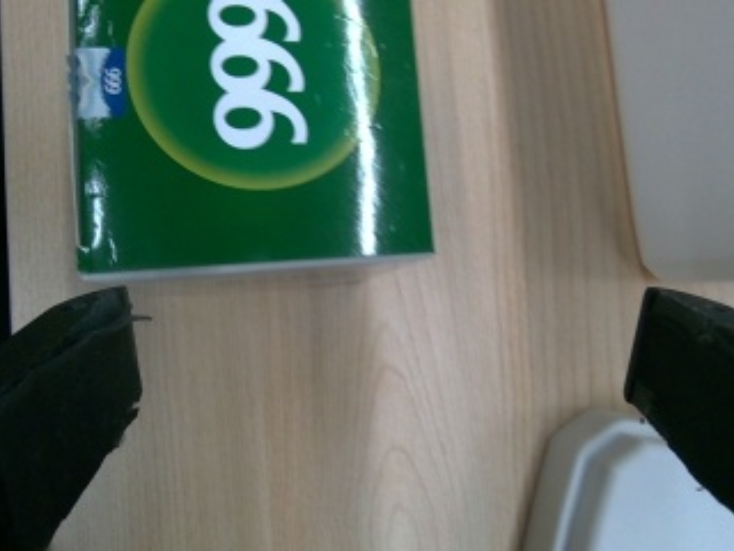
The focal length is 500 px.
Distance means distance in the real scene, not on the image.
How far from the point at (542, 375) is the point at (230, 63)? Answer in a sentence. The vector from the point at (230, 63) to the point at (542, 375) has a length of 160 mm.
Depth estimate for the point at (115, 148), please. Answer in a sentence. The point at (115, 148) appears at a camera distance of 97 mm.
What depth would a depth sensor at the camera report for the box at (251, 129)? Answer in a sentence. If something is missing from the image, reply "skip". The picture puts the box at (251, 129) at a depth of 103 mm.
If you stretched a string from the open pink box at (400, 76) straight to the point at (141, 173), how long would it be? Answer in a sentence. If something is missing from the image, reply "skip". skip
